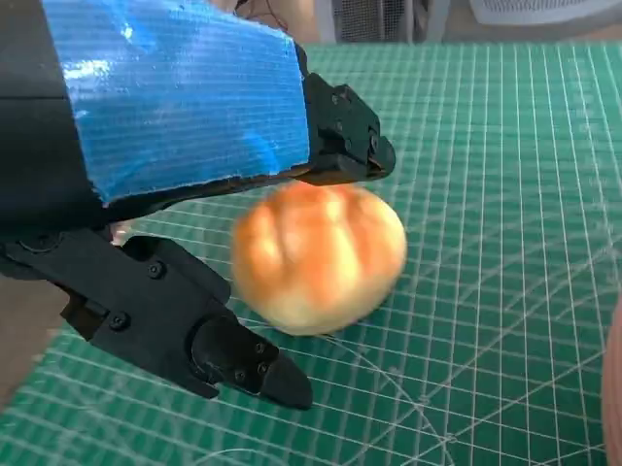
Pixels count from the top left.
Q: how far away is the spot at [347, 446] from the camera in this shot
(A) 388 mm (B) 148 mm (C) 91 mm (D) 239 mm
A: B
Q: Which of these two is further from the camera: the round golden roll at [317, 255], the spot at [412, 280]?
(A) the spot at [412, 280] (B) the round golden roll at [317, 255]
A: A
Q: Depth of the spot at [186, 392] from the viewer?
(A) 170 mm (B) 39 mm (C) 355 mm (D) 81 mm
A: A
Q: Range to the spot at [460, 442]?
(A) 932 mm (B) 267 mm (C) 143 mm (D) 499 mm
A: C
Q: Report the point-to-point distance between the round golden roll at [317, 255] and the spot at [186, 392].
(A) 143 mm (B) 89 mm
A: B
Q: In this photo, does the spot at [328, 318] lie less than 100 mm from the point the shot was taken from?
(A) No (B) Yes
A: A
